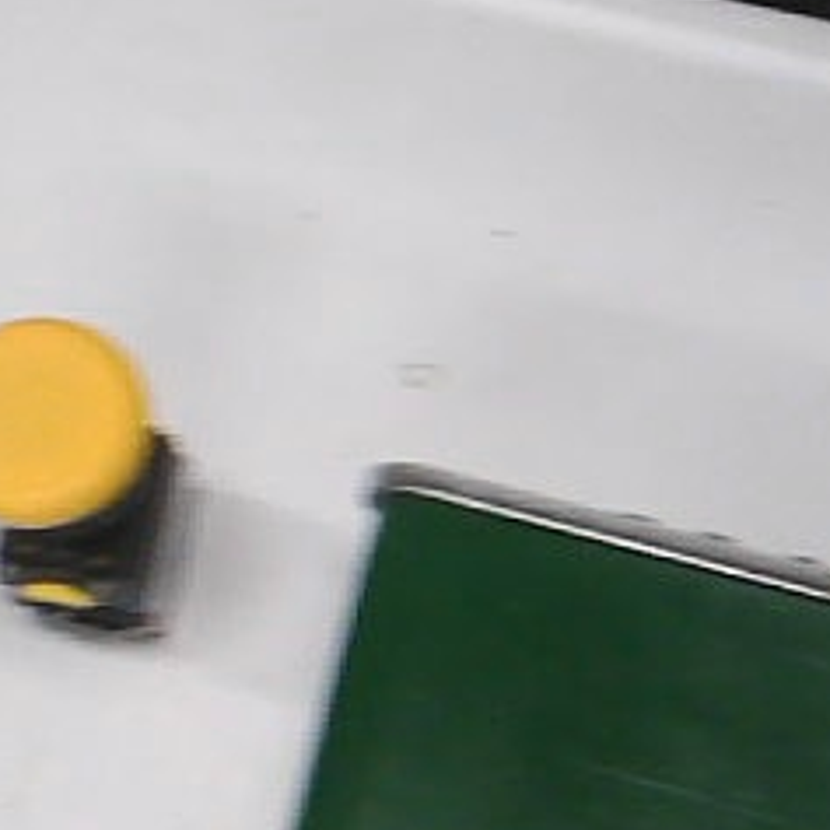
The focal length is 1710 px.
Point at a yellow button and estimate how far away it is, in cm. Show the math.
Pixel: (40, 422)
Endpoints: (40, 320), (40, 527)
Size in the image = 527 - 320 = 207 px
Real size: about 3.6 cm
Distance from the camera = focal length * real size / size in the image = 1710 * 3.6 / 207 = 29.7 cm
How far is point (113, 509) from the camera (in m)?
0.305
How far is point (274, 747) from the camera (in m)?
0.336
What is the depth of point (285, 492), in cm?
35.9
